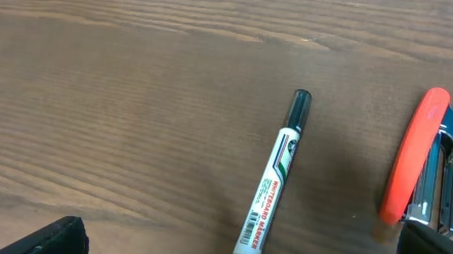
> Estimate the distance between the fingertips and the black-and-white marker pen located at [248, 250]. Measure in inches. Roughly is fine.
4 inches.
